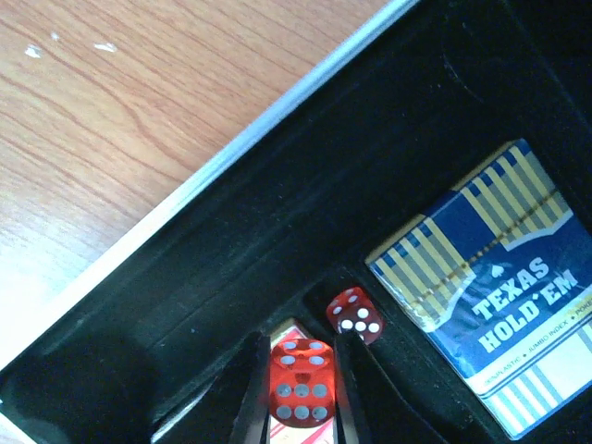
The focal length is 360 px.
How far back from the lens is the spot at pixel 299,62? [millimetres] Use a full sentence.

Seen from the camera, the spot at pixel 299,62 lies at a depth of 132 mm.

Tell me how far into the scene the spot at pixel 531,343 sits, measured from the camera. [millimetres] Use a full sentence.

From the viewpoint of this photo, the spot at pixel 531,343 is 127 mm away.

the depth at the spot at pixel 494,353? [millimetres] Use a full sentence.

From the lens, the spot at pixel 494,353 is about 127 mm away.

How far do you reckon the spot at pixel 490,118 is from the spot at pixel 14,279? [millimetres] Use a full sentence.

The estimated distance from the spot at pixel 14,279 to the spot at pixel 490,118 is 189 mm.

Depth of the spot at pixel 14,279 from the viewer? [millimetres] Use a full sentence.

Relative to the camera, the spot at pixel 14,279 sits at a depth of 137 mm.

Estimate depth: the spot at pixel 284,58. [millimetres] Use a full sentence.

The estimated depth of the spot at pixel 284,58 from the camera is 131 mm.

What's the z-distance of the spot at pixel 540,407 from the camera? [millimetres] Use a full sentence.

Seen from the camera, the spot at pixel 540,407 lies at a depth of 132 mm.

